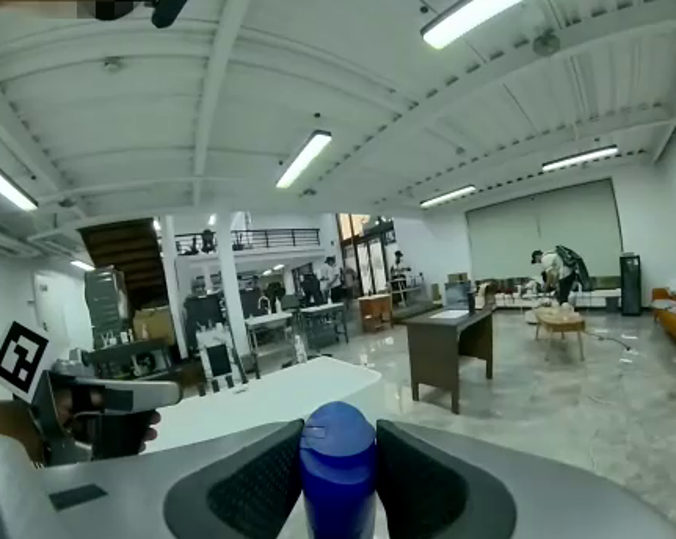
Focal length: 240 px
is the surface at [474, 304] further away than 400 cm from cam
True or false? false
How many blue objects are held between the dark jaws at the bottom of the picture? There is one blue object between the jaws.
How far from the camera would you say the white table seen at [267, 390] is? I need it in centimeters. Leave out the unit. 131
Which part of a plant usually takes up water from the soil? The roots
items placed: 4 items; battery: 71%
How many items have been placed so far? 4 items
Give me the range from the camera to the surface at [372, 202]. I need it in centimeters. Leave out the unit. 526
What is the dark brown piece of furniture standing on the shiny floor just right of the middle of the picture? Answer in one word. Desk
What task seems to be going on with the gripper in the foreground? The gripper is holding a blue, rounded object, seemingly to pick it up or move it.
